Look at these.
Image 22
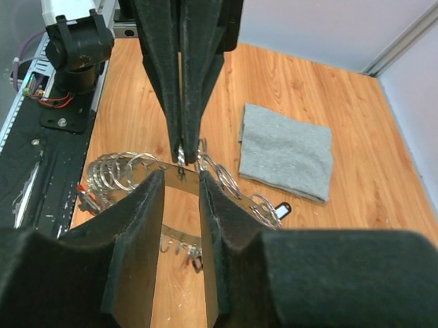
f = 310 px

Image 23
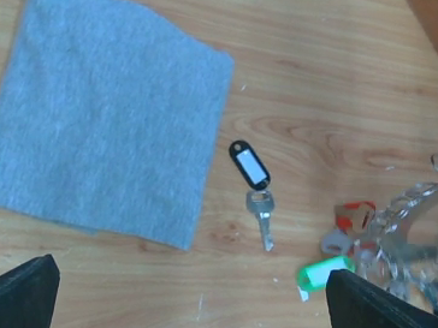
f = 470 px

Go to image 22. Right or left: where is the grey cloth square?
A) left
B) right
B
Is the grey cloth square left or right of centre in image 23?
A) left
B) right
A
